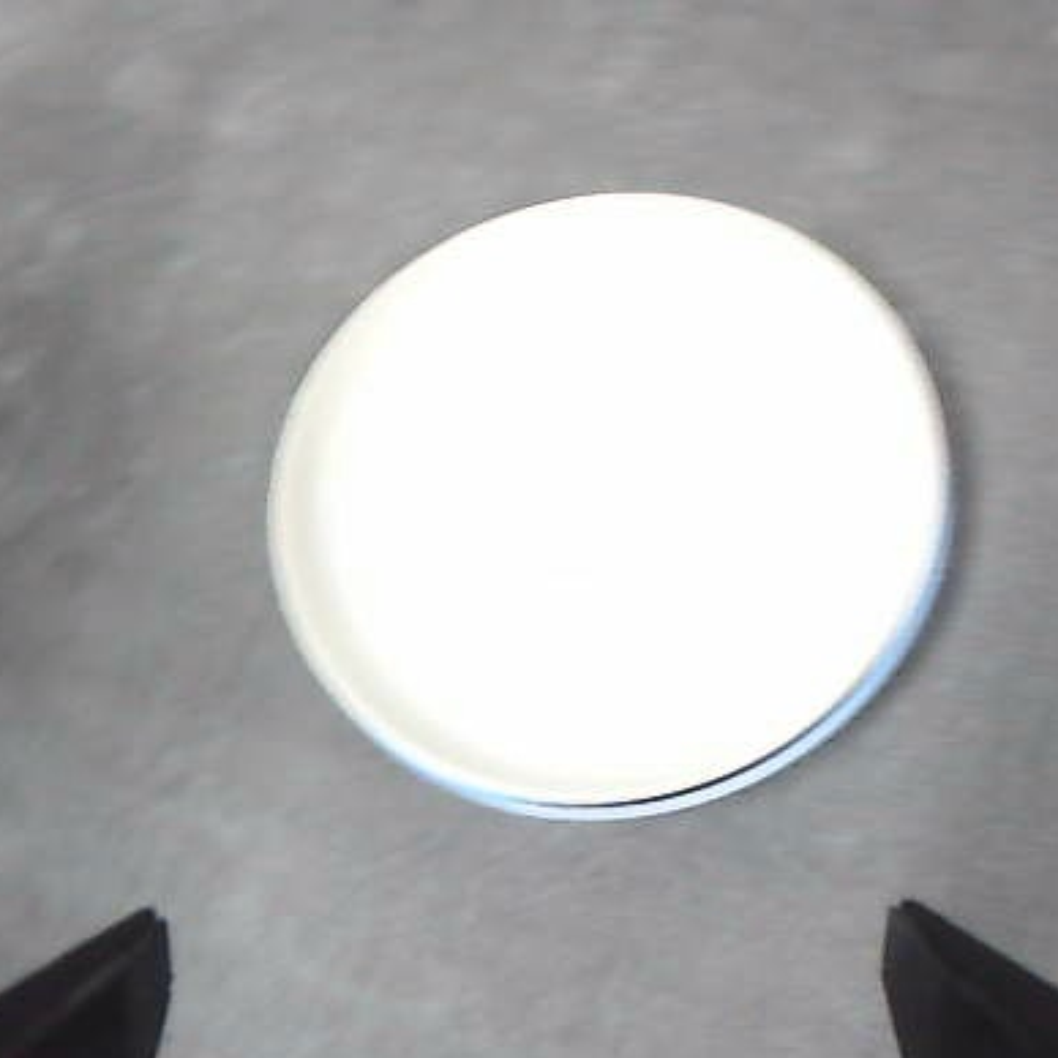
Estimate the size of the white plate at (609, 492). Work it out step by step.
Real span ~ 21.7 cm
Opposite edges: (271, 505), (947, 505)
Span in the image = 947 - 271 = 676 px
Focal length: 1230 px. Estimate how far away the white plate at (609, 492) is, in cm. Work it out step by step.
Distance from the camera = focal length * real span / span in the image = 1230 * 21.7 / 676 = 39.5 cm
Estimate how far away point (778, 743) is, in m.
0.349
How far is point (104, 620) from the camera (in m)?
0.427
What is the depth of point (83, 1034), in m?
0.102
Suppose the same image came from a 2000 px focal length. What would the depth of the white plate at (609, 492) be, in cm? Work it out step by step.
Distance from the camera = focal length * real span / span in the image = 2000 * 21.7 / 676 = 64.2 cm
